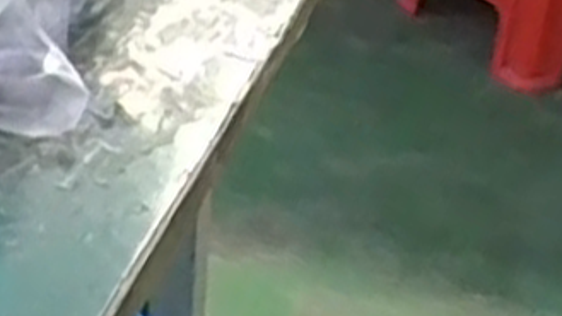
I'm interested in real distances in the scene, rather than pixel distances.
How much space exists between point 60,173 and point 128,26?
0.357 feet

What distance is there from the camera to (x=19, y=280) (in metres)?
0.36

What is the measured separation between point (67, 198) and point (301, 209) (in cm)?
124.4

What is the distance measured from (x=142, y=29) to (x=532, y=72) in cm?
145.5

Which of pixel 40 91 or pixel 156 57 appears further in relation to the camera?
pixel 156 57

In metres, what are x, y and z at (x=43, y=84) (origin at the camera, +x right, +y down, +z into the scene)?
(-0.083, -0.026, 0.436)

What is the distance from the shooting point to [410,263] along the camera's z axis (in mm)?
1623

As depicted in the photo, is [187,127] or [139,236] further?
[187,127]

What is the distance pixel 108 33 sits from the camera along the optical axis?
49.4 cm

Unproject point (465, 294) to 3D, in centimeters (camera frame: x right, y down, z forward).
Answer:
(22.7, 16.8, 158.5)

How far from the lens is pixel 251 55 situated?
0.49 m

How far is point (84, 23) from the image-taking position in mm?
496

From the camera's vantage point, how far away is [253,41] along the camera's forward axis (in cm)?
50.2

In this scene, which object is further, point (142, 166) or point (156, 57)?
point (156, 57)

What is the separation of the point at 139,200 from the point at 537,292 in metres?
1.29

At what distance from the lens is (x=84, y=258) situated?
375 millimetres

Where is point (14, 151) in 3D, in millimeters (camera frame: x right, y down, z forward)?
(-90, -2, 419)

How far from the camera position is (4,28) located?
1.473 feet

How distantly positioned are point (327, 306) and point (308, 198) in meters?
0.21

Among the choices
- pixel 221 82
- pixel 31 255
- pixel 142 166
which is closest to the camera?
pixel 31 255

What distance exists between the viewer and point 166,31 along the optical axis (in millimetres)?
500

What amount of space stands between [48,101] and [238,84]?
7.4 centimetres

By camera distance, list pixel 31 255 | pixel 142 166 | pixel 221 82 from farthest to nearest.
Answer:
pixel 221 82 → pixel 142 166 → pixel 31 255
